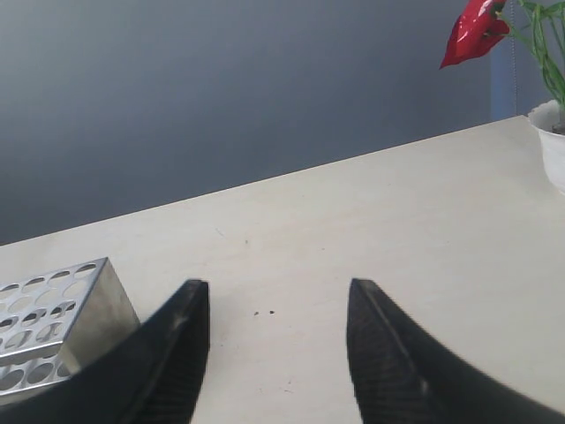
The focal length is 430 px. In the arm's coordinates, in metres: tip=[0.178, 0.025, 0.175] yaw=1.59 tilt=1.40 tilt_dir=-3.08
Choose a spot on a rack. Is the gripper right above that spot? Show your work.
Rack: pixel (53, 309)
Spot straight below the gripper: below the image
Offset right in the image ≈ -0.225 m
Offset up in the image ≈ 0.178 m
Image right, in the arm's axes = (cos(yaw), sin(yaw)) = (cos(1.59), sin(1.59)) = (-0.019, 1.000)
Image up, in the arm's axes = (-sin(yaw), cos(yaw)) = (-1.000, -0.019)
Move = offset right × image right + offset up × image up = -0.225 × (-0.019, 1.000) + 0.178 × (-1.000, -0.019) = (-0.174, -0.228) m
Goal = tip + move = (0.178, 0.025) + (-0.174, -0.228) = (0.004, -0.203) m
Length of the move = √((-0.174)² + (-0.228)²) = 0.287 m
Lined up (within 0.02 m)? 0.287 ≥ 0.02, so no
